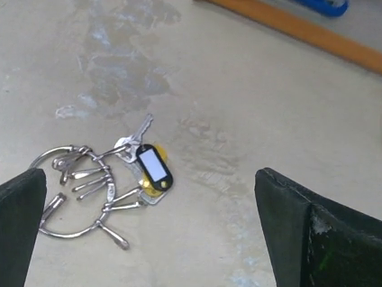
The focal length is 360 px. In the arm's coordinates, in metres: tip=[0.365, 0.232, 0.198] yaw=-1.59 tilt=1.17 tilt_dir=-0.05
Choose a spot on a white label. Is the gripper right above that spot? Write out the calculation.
White label: at (154, 167)
Spot straight below the gripper: (136, 210)
Offset right in the image ≈ 0.017 m
Offset up in the image ≈ 0.039 m
Image right, in the arm's axes = (cos(yaw), sin(yaw)) = (cos(-1.59), sin(-1.59)) = (-0.019, -1.000)
Image up, in the arm's axes = (-sin(yaw), cos(yaw)) = (1.000, -0.019)
Move = offset right · image right + offset up · image up = 0.017 · (-0.019, -1.000) + 0.039 · (1.000, -0.019) = (0.039, -0.018) m
Target = tip + move = (0.365, 0.232) + (0.039, -0.018) = (0.404, 0.214) m
Length of the move = √(0.039² + (-0.018)²) = 0.043 m
Lined up (within 0.02 m)? 0.043 ≥ 0.02, so no
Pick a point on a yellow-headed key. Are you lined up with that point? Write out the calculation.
Yellow-headed key: at (148, 186)
Spot straight below the gripper: (136, 210)
Offset right in the image ≈ 0.012 m
Offset up in the image ≈ 0.022 m
Image right, in the arm's axes = (cos(yaw), sin(yaw)) = (cos(-1.59), sin(-1.59)) = (-0.019, -1.000)
Image up, in the arm's axes = (-sin(yaw), cos(yaw)) = (1.000, -0.019)
Move = offset right · image right + offset up · image up = 0.012 · (-0.019, -1.000) + 0.022 · (1.000, -0.019) = (0.022, -0.012) m
Target = tip + move = (0.365, 0.232) + (0.022, -0.012) = (0.387, 0.220) m
Length of the move = √(0.022² + (-0.012)²) = 0.025 m
Lined up (within 0.02 m)? 0.025 ≥ 0.02, so no
